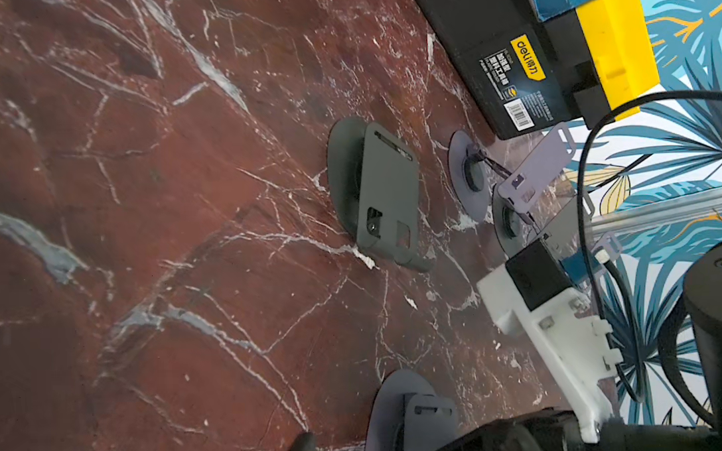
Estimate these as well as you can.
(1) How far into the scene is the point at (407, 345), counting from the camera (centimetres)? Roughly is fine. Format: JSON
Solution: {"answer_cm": 30}
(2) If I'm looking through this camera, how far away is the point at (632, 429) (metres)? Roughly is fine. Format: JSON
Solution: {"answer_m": 0.20}
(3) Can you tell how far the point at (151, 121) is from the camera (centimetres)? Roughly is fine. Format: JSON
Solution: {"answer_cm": 19}
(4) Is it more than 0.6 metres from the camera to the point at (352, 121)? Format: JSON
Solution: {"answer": false}
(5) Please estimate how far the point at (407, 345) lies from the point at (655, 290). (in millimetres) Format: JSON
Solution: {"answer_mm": 757}
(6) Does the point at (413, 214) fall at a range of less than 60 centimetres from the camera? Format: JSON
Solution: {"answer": true}
